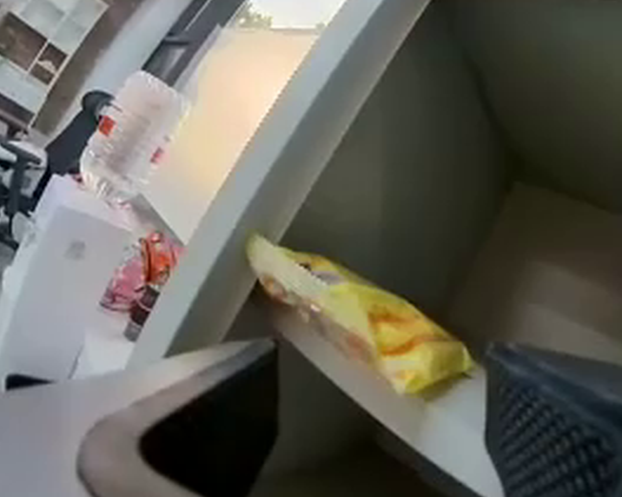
Question: Compare the depth of the grey metal shelf seen at 444,436 and point 380,85; which is closer to the camera?
Answer: The grey metal shelf seen at 444,436.

Question: Point 500,114 is it farther from camera than point 286,260? (Y/N)
Answer: Y.

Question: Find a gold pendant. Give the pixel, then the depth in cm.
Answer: I don't see any gold pendant in this image.

